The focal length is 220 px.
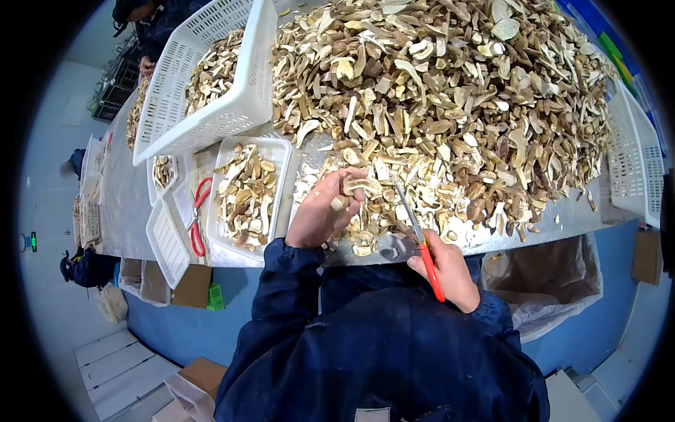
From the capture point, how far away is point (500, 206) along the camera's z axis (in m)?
0.343

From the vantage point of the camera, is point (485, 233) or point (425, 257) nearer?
point (425, 257)

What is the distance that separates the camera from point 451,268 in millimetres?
280

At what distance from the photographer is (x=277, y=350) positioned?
21.9 cm

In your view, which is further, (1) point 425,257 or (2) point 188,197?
(2) point 188,197

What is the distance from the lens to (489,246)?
1.218 feet

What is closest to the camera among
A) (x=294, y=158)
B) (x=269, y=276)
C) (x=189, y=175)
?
(x=269, y=276)

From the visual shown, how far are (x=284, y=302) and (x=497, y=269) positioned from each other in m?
1.070

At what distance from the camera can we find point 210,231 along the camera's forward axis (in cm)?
47.2

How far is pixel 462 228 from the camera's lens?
0.376 meters

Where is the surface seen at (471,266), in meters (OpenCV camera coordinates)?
(0.278, 0.096, 0.428)

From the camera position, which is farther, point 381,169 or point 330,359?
point 381,169

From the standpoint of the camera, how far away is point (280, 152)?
43.8 centimetres

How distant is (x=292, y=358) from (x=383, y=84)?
0.405m

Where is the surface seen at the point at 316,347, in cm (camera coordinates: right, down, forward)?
(-3.8, 14.5, 22.2)

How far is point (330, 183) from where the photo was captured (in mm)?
269

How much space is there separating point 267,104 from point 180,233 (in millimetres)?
463

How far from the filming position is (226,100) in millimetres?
254

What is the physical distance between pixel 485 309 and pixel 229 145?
62.0cm

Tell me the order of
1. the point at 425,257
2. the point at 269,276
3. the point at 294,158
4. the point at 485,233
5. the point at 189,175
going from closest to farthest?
1. the point at 425,257
2. the point at 269,276
3. the point at 485,233
4. the point at 294,158
5. the point at 189,175

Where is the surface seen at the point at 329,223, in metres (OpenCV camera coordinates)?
(-0.029, -0.001, 0.316)

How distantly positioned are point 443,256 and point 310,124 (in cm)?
34.7

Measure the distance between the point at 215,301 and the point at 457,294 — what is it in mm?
1703
